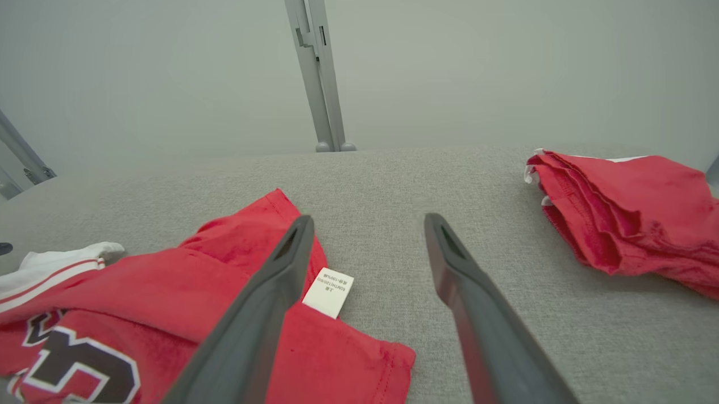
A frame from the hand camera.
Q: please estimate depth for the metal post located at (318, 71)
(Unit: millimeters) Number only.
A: 632
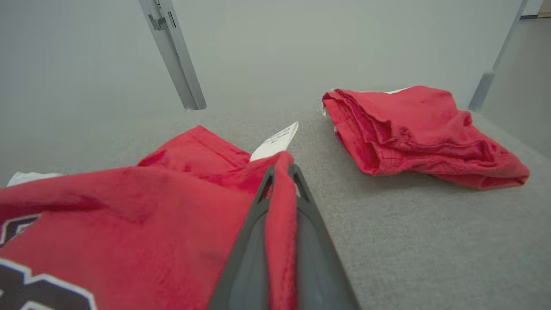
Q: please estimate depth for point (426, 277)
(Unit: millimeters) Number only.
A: 135
